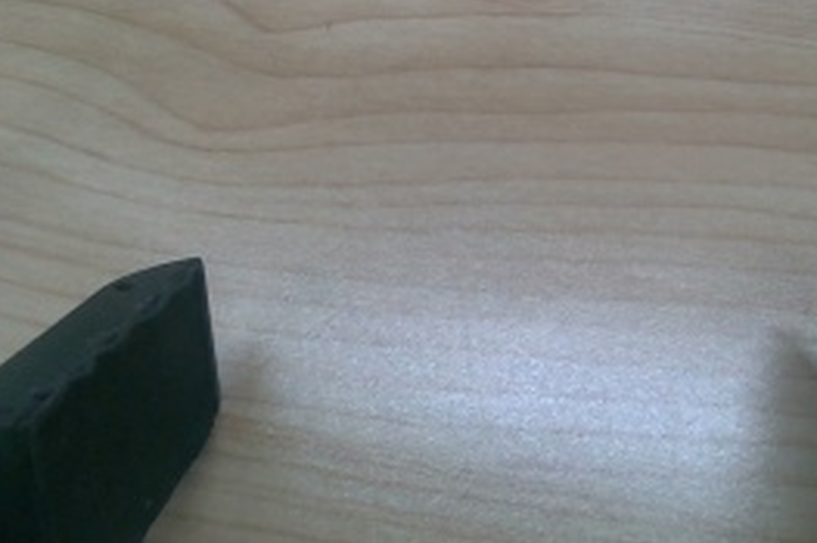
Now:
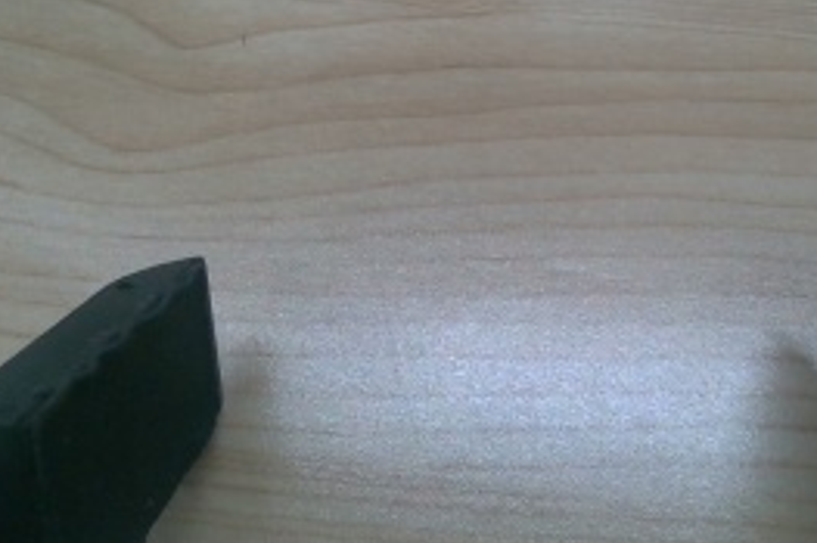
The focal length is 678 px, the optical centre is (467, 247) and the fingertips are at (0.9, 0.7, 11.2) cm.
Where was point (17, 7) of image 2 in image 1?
out of view
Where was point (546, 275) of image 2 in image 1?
[623, 280]
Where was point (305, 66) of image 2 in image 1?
[388, 56]
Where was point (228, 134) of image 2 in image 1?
[310, 119]
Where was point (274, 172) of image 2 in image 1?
[354, 159]
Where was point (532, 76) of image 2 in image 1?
[615, 79]
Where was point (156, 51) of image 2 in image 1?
[242, 33]
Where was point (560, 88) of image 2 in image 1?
[642, 94]
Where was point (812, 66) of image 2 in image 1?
out of view
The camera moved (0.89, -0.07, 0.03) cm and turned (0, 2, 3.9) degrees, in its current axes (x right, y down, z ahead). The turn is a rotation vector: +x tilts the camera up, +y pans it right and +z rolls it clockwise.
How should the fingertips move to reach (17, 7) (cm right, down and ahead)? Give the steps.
In image 1: out of view, so can't triangulate
Depth ~ 13.7 cm
Right of the camera = (x - centre x) * depth / focal length = (17 - 467) * 13.7 / 678 = -9.1 cm
Down from the camera = (y - centre y) * depth / focal length = (7 - 247) * 13.7 / 678 = -4.8 cm
From the fingertips = (right, down, depth) - fingertips = (-9.1, -4.8, 13.7) - (0.9, 0.7, 11.2) = (-10.0, -5.5, 2.5) cm
Between the fingers? no
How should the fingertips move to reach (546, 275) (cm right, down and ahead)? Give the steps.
In image 1: (623, 280)
Lens distortion: small
Without the rotation = (623, 280) rotated by (0, -2, -3.9) degrees = (600, 270)
Disparity in x = 600 - 546 = 54 px
Pixels from centre = 600 - 467 = 133 px
Depth = (focal length * move right - pixels from centre * move ahead) / disparity = (678 * 0.89 - 133 * 0.03) / 54 = (603.42 - 3.99) / 54 = 599.43 / 54 = 11.1 cm
Right of the camera = (x - centre x) * depth / focal length = (546 - 467) * 11.1 / 678 = 1.3 cm
Down from the camera = (y - centre y) * depth / focal length = (275 - 247) * 11.1 / 678 = 0.5 cm
From the fingertips = (right, down, depth) - fingertips = (1.3, 0.5, 11.1) - (0.9, 0.7, 11.2) = (0.4, -0.2, -0.1) cm
Between the fingers? yes
